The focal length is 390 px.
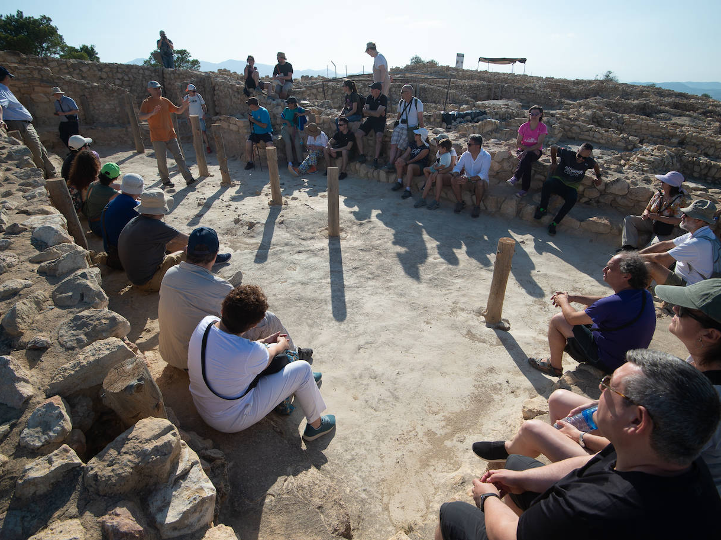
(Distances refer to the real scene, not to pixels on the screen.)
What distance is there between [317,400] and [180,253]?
3233 millimetres

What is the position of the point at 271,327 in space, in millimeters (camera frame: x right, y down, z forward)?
(-821, 531, 3681)

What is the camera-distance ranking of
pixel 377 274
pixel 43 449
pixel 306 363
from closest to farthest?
pixel 43 449, pixel 306 363, pixel 377 274

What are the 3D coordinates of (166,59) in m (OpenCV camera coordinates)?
(-8.04, -8.77, 16.60)

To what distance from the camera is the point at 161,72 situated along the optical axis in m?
16.5

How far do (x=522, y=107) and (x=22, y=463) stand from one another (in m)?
20.7

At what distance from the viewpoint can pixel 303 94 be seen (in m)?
16.3

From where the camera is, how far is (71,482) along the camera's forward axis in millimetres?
1977

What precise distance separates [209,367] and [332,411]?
59.8 inches

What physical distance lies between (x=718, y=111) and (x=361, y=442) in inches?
931

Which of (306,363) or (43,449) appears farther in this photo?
(306,363)

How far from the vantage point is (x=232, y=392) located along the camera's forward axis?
2737 millimetres

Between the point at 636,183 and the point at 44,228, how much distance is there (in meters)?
9.42

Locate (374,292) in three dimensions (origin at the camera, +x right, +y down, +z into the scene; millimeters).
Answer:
(206, 332, 5703)

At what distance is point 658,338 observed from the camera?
4.66 metres

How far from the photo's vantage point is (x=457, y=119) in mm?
11669

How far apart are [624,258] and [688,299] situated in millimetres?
1201

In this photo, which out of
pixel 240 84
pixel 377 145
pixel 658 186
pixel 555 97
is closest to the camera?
pixel 658 186

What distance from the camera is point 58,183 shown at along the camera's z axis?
16.9 ft

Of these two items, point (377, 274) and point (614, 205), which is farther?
point (614, 205)

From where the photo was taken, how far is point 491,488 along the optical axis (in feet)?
7.22

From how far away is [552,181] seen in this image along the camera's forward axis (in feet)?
24.4
